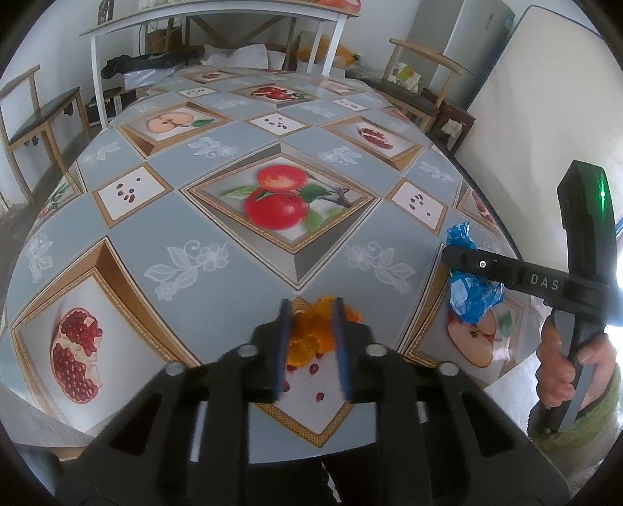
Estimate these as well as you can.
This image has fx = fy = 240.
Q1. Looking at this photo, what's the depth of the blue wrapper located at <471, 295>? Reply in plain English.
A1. About 15.0 cm from the camera.

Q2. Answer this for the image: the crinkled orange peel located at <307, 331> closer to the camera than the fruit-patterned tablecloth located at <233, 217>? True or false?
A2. true

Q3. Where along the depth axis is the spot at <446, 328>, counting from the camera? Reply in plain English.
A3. I'd say 15.4 cm.

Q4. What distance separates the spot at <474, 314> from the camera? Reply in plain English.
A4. Looks like 14.8 cm.

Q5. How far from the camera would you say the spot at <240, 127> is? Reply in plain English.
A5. About 26.5 cm from the camera.

